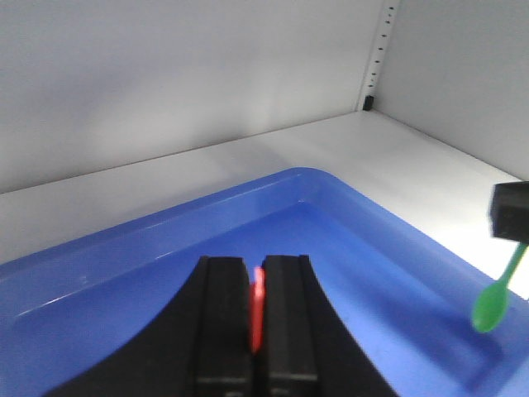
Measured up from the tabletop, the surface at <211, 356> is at 18 cm.
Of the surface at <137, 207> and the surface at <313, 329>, the surface at <313, 329> is higher.
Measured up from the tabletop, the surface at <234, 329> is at 18 cm.
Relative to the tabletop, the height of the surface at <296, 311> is 18 cm.
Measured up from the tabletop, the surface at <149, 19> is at 15 cm.
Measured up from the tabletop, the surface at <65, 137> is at 4 cm.
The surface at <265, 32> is 14 cm above the tabletop.
